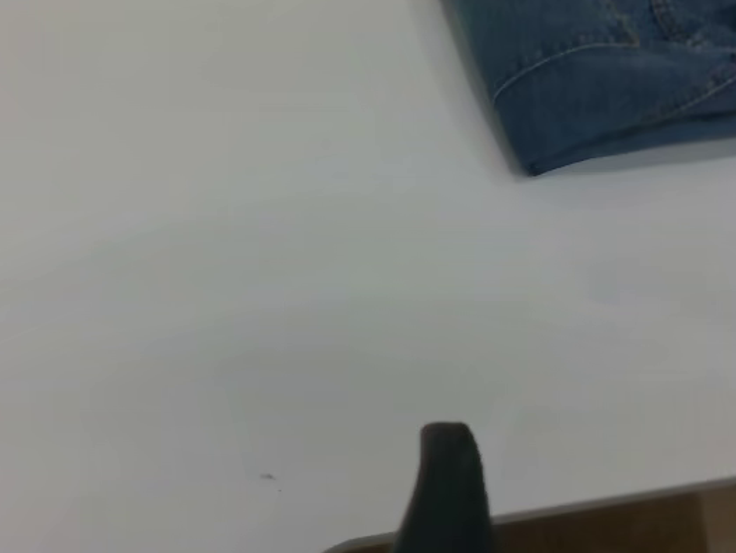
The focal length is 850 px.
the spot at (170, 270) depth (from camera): 17.8 inches
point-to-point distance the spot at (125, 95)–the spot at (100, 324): 6.0 inches
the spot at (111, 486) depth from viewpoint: 15.3 inches
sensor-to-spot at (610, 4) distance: 20.1 inches
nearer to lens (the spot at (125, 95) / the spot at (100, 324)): the spot at (100, 324)
